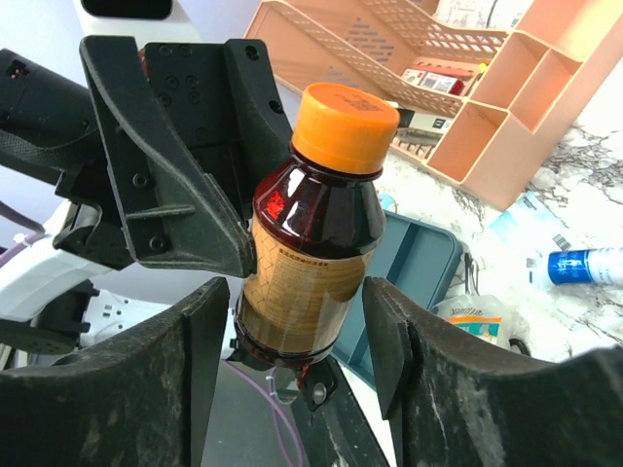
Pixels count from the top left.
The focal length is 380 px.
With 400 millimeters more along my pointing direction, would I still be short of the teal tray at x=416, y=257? No
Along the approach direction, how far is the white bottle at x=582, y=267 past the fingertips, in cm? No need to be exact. 10 centimeters
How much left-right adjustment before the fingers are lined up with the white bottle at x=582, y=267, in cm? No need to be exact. Right 24 centimeters
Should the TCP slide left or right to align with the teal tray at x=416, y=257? Right
